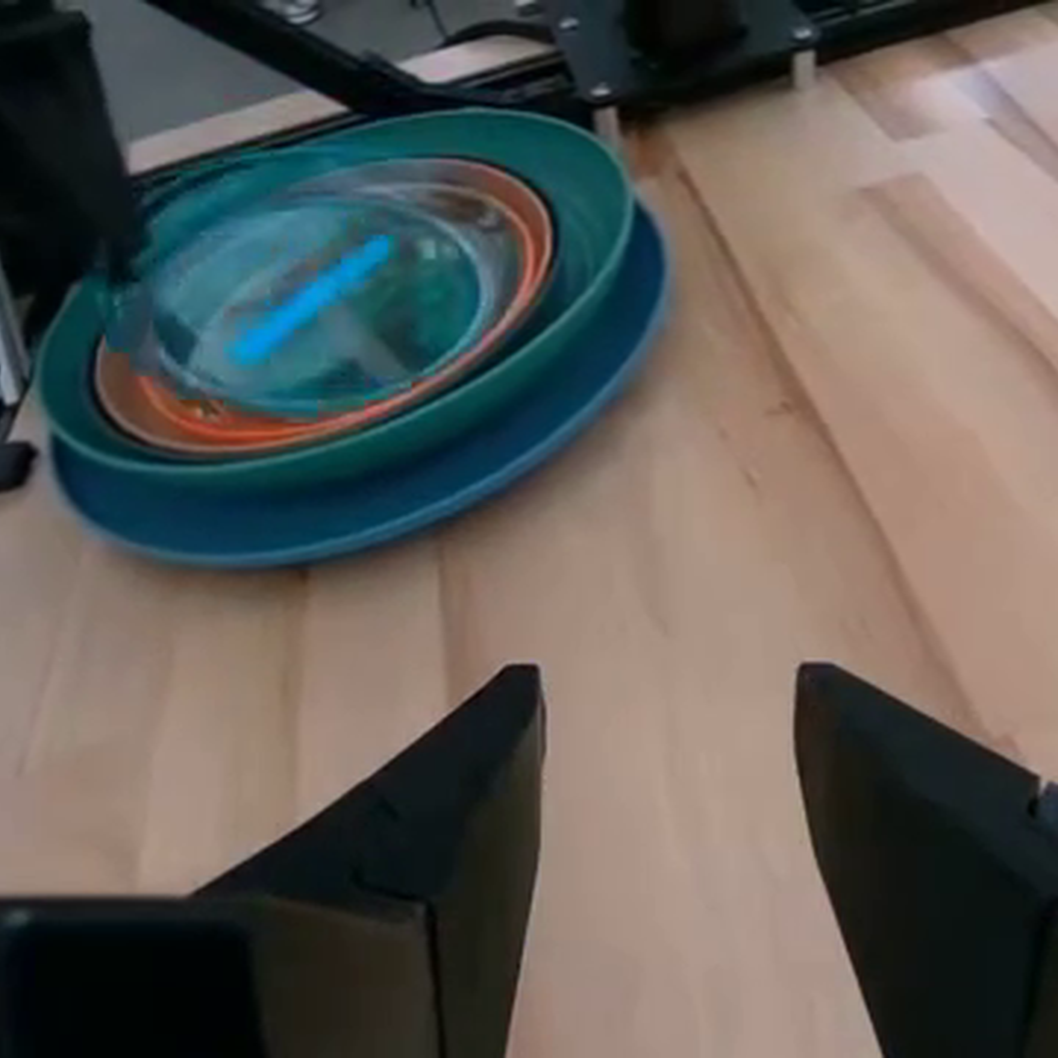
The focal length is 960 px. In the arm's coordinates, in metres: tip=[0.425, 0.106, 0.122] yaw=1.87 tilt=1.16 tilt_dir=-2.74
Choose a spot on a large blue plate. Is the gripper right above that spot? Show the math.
Large blue plate: pixel (218, 530)
Spot straight below the gripper: (778, 1051)
Offset right in the picture ≈ -0.164 m
Offset up in the picture ≈ 0.164 m
Picture right, in the arm's axes = (cos(yaw), sin(yaw)) = (cos(1.87), sin(1.87)) = (-0.295, 0.956)
Picture up, in the arm's axes = (-sin(yaw), cos(yaw)) = (-0.956, -0.295)
Move = offset right × picture right + offset up × picture up = -0.164 × (-0.295, 0.956) + 0.164 × (-0.956, -0.295) = (-0.108, -0.205) m
Goal = tip + move = (0.425, 0.106) + (-0.108, -0.205) = (0.317, -0.099) m
Distance to move = √((-0.108)² + (-0.205)²) = 0.232 m
Lined up (within 0.02 m)? 0.232 ≥ 0.02, so no
